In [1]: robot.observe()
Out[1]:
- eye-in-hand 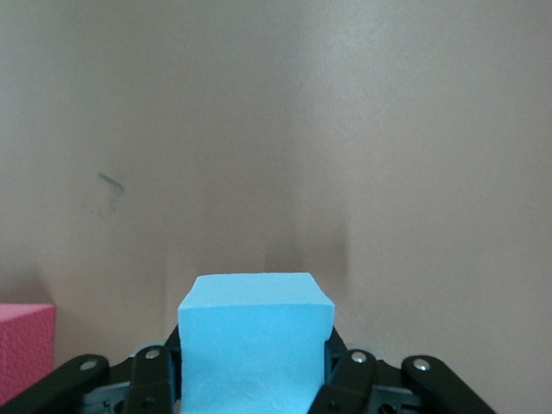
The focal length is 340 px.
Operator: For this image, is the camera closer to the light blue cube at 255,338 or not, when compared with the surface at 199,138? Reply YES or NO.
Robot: YES
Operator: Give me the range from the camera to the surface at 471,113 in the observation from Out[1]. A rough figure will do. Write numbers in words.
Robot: twenty centimetres
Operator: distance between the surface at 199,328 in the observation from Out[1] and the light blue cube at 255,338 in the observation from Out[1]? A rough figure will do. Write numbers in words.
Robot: two centimetres
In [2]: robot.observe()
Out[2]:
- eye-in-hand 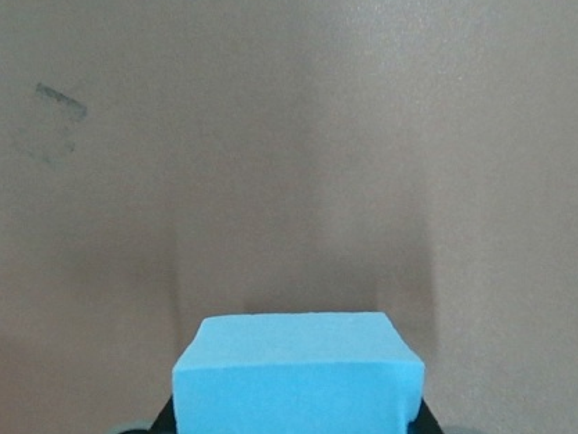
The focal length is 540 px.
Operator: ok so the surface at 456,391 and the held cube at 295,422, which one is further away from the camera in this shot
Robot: the surface at 456,391
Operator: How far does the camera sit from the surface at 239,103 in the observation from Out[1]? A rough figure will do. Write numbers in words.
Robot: twenty-one centimetres
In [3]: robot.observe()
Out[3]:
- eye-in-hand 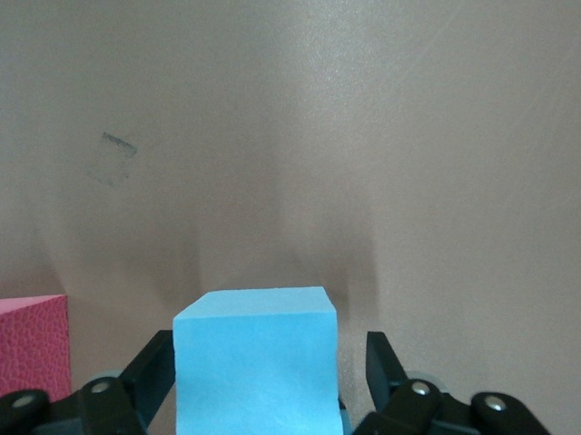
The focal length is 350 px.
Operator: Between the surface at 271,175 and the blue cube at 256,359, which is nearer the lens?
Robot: the blue cube at 256,359
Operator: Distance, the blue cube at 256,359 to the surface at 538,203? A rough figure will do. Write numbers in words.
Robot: seventeen centimetres
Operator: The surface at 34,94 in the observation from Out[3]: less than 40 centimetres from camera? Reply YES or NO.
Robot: YES
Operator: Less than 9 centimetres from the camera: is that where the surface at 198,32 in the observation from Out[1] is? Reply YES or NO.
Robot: NO
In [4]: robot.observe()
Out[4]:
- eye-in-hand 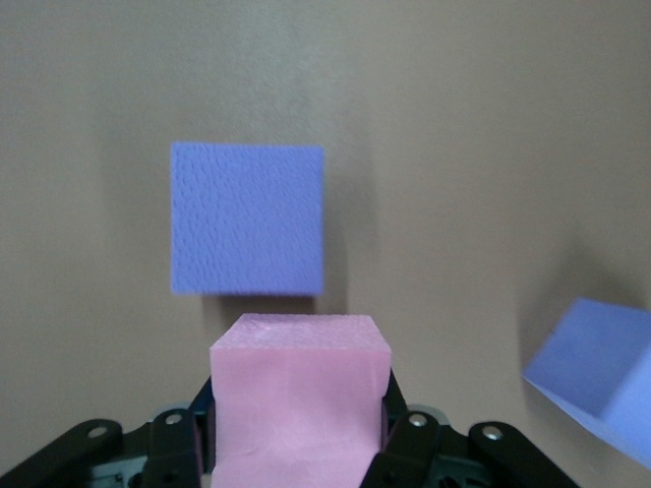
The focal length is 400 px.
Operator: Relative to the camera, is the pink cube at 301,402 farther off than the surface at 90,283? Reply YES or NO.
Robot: NO
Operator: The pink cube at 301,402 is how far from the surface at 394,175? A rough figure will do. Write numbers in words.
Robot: fourteen centimetres
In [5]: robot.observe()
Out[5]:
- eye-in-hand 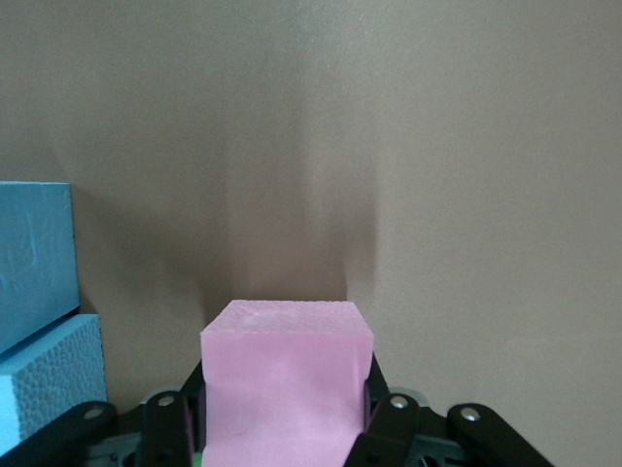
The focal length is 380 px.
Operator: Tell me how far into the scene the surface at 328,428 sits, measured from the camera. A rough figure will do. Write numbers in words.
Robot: thirteen centimetres
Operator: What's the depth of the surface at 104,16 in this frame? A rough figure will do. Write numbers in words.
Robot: sixteen centimetres
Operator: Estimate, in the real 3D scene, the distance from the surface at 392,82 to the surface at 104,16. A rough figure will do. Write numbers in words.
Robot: thirteen centimetres
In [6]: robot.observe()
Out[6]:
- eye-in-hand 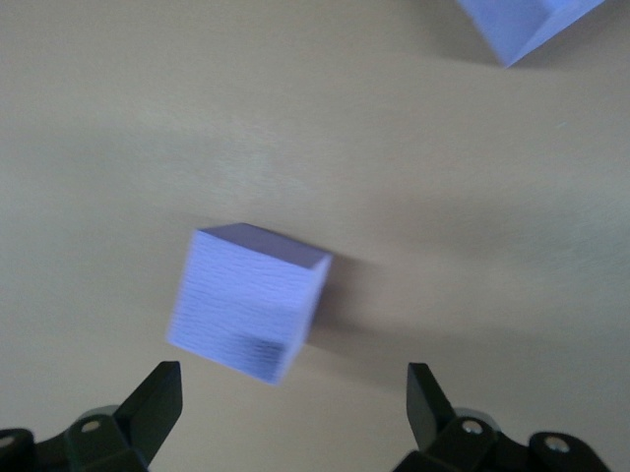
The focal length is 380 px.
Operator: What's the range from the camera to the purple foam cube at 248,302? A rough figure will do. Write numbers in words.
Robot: eighteen centimetres
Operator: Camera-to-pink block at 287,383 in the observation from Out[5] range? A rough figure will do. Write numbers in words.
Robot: thirteen centimetres
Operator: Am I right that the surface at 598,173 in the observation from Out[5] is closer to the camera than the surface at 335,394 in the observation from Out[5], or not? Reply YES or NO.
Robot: NO
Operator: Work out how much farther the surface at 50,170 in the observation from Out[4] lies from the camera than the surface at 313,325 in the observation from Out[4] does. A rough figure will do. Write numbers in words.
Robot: four centimetres
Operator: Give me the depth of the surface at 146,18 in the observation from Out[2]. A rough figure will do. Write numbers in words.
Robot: nineteen centimetres
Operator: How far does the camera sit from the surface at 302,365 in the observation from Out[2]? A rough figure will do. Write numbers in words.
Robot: twelve centimetres
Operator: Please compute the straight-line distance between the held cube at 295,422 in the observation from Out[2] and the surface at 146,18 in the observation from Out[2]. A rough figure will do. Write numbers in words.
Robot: fourteen centimetres
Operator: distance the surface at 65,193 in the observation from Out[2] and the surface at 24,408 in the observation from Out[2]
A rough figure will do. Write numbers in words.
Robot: eight centimetres
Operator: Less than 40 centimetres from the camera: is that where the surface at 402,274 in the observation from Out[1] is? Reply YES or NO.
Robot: YES
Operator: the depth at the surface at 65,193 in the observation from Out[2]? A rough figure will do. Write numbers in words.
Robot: nineteen centimetres
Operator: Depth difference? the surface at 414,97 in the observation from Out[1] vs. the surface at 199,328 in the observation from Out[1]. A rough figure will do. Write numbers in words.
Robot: eight centimetres
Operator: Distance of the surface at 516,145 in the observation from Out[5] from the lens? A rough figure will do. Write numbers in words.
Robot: nineteen centimetres
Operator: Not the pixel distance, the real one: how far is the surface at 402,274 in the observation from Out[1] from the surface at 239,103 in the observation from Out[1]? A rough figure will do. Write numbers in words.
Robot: fourteen centimetres
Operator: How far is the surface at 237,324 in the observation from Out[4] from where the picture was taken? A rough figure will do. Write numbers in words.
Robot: sixteen centimetres
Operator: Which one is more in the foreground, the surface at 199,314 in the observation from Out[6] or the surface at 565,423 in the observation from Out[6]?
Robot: the surface at 199,314 in the observation from Out[6]
